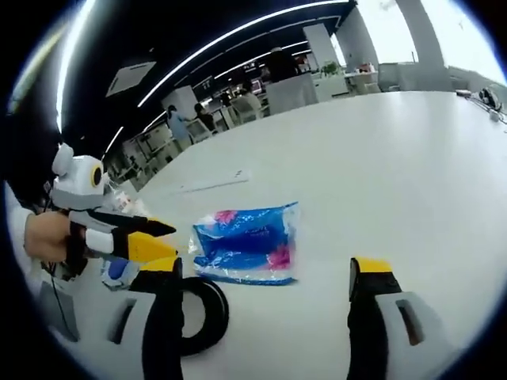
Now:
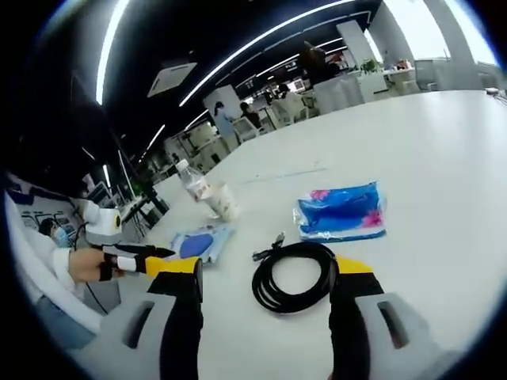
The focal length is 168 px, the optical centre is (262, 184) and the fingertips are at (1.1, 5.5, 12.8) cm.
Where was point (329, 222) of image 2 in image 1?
[227, 257]
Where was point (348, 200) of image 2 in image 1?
[248, 232]
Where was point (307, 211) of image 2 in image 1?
[204, 239]
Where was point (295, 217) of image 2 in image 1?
[191, 245]
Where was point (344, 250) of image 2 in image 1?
[238, 295]
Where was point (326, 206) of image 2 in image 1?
[221, 237]
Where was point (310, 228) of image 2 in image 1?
[207, 260]
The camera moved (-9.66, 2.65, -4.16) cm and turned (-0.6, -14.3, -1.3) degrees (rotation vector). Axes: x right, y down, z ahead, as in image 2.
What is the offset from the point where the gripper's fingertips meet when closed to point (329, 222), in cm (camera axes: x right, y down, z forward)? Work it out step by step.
Match in image 1: (227, 257)
Lens distortion: too large to triangulate
Depth by eye ≈ 23.0 cm
Right of the camera ≈ 9.9 cm
Down from the camera ≈ 5.7 cm
Offset = (right, down, depth) - fingertips = (9.9, 5.7, 23.0) - (1.1, 5.5, 12.8) = (8.8, 0.2, 10.2) cm
Between the fingers? no
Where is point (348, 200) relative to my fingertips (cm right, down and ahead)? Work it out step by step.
Match in image 1: (248, 232)
Lens distortion: too large to triangulate
Depth by eye ≈ 21.5 cm
Right of the camera ≈ 12.3 cm
Down from the camera ≈ 2.3 cm
Offset = (right, down, depth) - fingertips = (12.3, 2.3, 21.5) - (1.1, 5.5, 12.8) = (11.2, -3.2, 8.7) cm
Between the fingers? no
